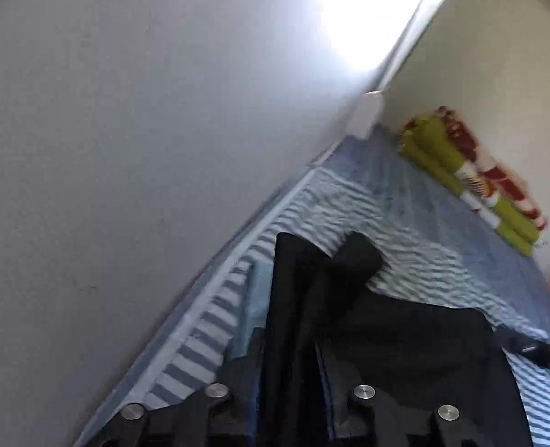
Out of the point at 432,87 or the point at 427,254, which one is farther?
the point at 432,87

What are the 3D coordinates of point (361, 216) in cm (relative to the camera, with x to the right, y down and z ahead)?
(16.4, -1.6, 51.8)

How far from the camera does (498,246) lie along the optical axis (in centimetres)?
92.3

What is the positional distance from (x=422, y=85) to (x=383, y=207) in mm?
1232

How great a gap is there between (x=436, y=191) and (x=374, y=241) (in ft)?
2.444

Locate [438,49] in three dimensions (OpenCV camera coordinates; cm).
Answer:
(90.3, -105.2, 118.1)

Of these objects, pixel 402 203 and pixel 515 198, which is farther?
pixel 515 198

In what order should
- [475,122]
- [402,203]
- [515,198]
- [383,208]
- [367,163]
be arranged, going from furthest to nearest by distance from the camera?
[475,122]
[515,198]
[367,163]
[402,203]
[383,208]

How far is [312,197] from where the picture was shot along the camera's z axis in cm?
49.5

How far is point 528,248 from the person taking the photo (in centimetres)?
101.1

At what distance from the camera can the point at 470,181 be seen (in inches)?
41.62

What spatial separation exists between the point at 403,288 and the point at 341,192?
23.8 centimetres

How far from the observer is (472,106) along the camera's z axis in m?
1.252

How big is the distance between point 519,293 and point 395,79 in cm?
130.5

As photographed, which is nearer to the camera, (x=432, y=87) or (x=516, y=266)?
(x=516, y=266)

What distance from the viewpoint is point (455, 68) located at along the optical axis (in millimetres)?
1197

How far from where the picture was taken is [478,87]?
1.182 metres

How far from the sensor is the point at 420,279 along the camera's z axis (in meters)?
0.442

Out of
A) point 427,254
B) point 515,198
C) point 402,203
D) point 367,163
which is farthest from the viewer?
point 515,198

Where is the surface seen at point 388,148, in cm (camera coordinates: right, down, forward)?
(51.2, -35.7, 117.8)

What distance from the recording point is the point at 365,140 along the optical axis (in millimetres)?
1090

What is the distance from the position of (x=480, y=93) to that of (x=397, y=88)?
522mm

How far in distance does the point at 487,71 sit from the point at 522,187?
0.725m
